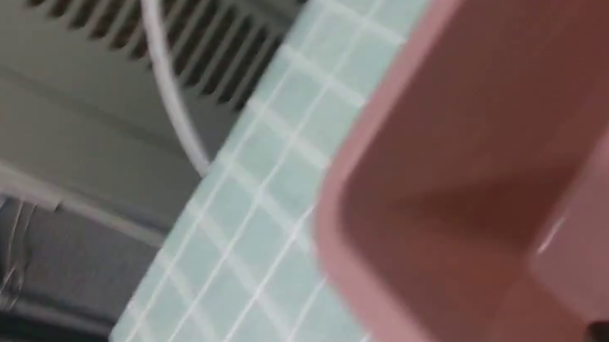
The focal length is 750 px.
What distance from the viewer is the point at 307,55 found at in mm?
412

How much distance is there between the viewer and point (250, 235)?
1.314 ft

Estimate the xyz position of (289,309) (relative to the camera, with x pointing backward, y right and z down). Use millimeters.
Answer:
(-357, -7, 66)

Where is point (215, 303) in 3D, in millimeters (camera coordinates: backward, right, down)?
(-404, -47, 70)

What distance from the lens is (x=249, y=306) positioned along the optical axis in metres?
0.381

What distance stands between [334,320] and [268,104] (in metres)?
0.143

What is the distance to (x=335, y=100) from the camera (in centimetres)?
38.0

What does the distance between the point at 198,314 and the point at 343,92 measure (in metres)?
0.144

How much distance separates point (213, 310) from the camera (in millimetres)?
404

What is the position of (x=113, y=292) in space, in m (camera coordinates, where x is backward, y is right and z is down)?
(-1.696, -0.418, 0.267)

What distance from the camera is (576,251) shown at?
0.254m

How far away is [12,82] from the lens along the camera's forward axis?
562 mm

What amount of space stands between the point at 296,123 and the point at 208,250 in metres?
0.089

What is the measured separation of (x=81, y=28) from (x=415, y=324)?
0.456 meters

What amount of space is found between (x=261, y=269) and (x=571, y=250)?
6.83 inches

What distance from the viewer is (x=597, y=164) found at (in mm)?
257

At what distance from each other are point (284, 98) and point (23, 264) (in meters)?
1.855

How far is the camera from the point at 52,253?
6.540ft
